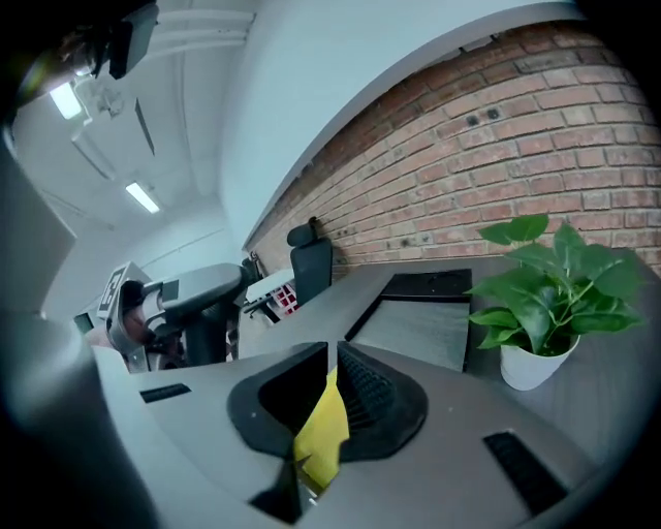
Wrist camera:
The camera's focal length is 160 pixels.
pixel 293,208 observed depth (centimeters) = 115.6
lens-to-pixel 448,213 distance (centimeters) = 44.3
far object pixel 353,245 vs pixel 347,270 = pixel 347,270
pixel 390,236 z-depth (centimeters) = 66.1
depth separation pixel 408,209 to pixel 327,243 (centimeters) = 31.3
